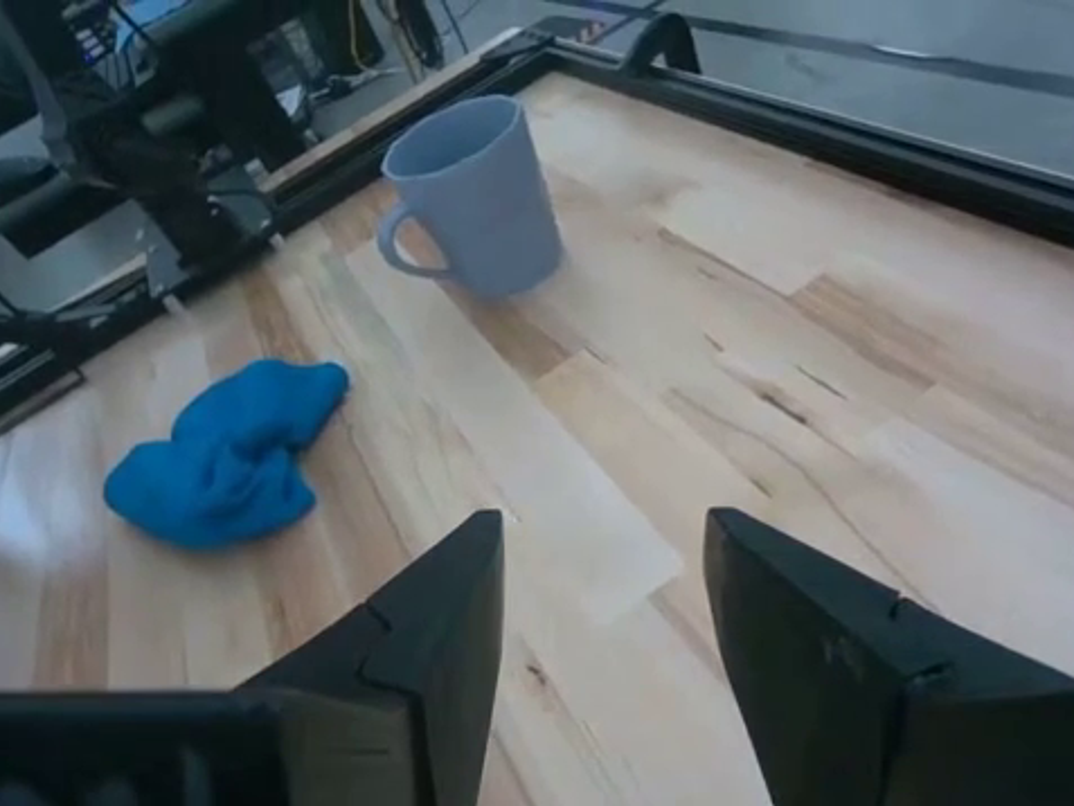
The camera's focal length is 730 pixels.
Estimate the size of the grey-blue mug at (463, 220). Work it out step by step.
Actual size ≈ 11.9 cm
Edge pixels: (433, 114), (486, 298)
Size in pixels = √((486 − 433)² + (298 − 114)²) = 191 px
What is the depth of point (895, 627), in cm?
6.7
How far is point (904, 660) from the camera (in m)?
0.06
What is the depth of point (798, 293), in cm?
37.3
